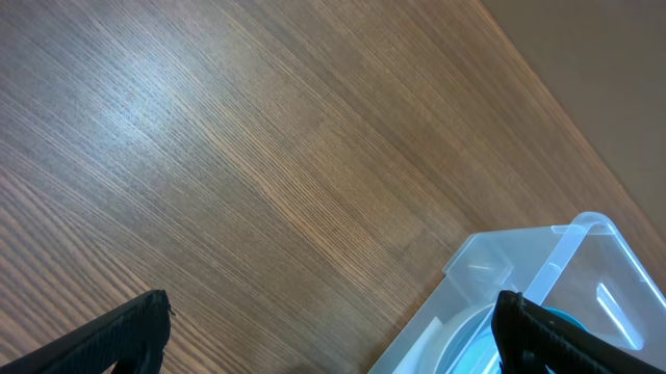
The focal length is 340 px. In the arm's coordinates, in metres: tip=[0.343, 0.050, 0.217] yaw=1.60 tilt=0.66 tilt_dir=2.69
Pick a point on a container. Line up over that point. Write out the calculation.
Container: pixel (548, 271)
Where the gripper would land: (247, 252)
Gap right in the image: about 0.210 m
Gap up in the image: about -0.008 m
Image right, in the arm's axes = (cos(yaw), sin(yaw)) = (cos(1.60), sin(1.60)) = (-0.029, 1.000)
Image up, in the arm's axes = (-sin(yaw), cos(yaw)) = (-1.000, -0.029)
Move = gap right * image right + gap up * image up = 0.210 * (-0.029, 1.000) + (-0.008) * (-1.000, -0.029) = (0.002, 0.210) m
Target = tip + move = (0.343, 0.050) + (0.002, 0.210) = (0.345, 0.260) m
Distance to move = sqrt(0.002^2 + 0.210^2) = 0.210 m
Lined up already (within 0.02 m)? 0.210 >= 0.02, so no
